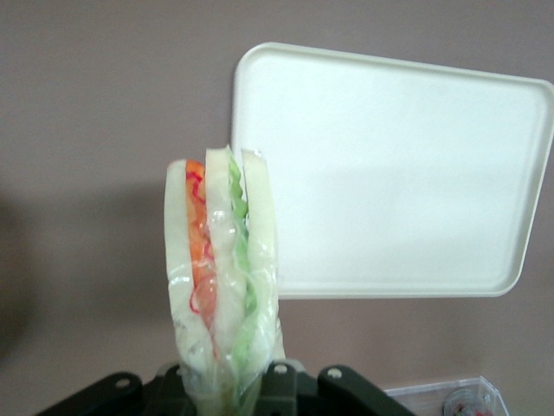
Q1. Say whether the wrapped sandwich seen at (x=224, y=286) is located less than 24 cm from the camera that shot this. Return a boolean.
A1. True

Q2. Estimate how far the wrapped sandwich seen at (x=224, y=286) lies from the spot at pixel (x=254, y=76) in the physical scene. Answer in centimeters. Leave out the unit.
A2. 27.8

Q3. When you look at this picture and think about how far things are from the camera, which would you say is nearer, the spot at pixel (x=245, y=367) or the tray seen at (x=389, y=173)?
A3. spot at pixel (x=245, y=367)

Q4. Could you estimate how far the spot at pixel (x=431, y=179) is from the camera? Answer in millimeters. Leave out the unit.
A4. 403

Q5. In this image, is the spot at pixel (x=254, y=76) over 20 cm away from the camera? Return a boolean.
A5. True

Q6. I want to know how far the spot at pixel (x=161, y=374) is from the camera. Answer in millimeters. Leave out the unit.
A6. 112

